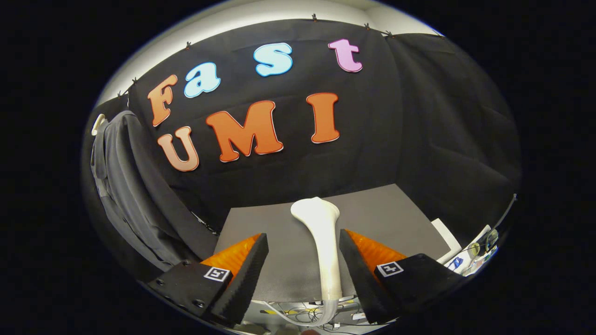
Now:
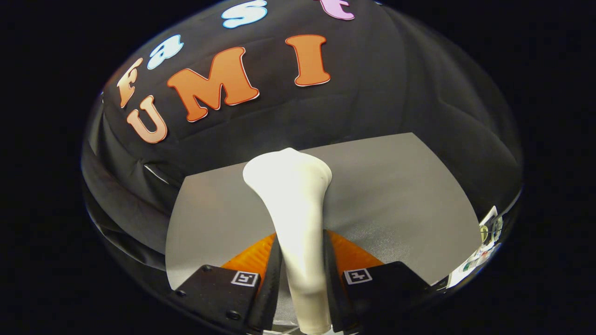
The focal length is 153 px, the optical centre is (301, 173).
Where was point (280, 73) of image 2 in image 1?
[300, 129]
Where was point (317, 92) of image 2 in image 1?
[328, 148]
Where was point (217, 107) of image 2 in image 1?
[247, 153]
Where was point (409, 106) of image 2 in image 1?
[404, 155]
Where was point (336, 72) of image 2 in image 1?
[344, 130]
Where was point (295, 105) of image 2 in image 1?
[310, 159]
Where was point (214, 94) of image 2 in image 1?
[247, 142]
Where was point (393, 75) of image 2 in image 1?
[390, 129]
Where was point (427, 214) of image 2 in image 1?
[394, 232]
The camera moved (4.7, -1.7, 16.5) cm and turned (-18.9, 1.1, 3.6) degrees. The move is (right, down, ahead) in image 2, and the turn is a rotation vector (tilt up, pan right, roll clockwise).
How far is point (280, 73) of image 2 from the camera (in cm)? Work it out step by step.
Same point in image 1: (300, 129)
Lens distortion: too large to triangulate
Estimated depth ≈ 49.8 cm
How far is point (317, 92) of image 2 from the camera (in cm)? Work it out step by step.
Same point in image 1: (328, 148)
Lens distortion: too large to triangulate
Estimated depth ≈ 61.2 cm
